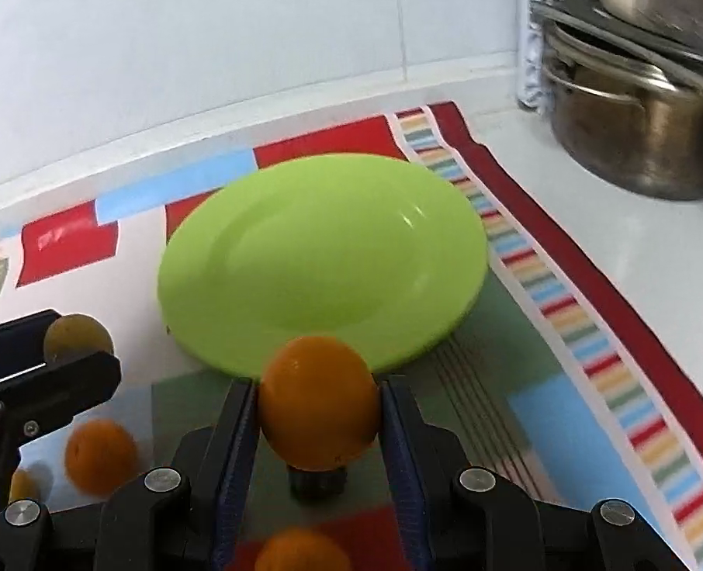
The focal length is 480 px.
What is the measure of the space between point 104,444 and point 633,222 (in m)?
0.379

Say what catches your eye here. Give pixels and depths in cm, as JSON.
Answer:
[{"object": "colourful patchwork mat", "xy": [607, 349], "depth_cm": 24.7}, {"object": "plate", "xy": [323, 260], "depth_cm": 31.9}]

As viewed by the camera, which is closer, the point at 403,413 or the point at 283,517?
the point at 403,413

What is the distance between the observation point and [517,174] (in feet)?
1.237

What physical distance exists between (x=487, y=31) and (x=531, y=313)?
0.303 m

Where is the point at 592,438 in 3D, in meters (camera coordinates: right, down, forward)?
(0.122, 0.078, 0.211)

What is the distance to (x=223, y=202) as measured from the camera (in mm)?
357

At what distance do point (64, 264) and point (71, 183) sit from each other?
8.1 centimetres

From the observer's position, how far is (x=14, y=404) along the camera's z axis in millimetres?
97

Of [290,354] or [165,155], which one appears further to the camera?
[165,155]

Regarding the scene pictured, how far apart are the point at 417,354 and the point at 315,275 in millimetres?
98

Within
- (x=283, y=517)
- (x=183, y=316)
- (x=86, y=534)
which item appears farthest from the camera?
(x=183, y=316)

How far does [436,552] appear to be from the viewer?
2.61 inches

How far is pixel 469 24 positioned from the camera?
404 millimetres

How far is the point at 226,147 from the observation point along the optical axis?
1.328ft

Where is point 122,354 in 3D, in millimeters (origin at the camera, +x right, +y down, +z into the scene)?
(-147, 46, 281)

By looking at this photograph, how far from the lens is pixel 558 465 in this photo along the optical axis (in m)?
0.205

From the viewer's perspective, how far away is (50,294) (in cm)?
33.1
